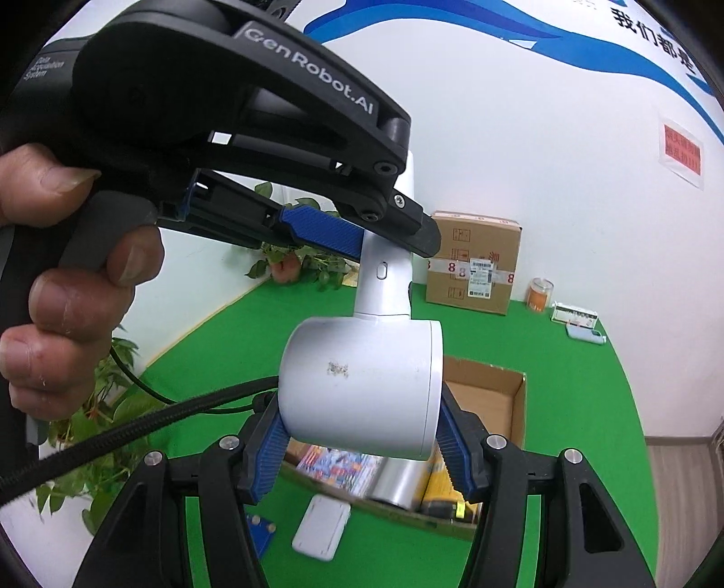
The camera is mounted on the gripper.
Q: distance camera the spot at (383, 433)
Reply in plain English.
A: 3.5 in, roughly.
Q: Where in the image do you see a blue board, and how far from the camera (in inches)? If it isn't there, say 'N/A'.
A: (260, 532), 12.4 in
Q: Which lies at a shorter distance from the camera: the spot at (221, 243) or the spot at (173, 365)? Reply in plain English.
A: Closer: the spot at (173, 365)
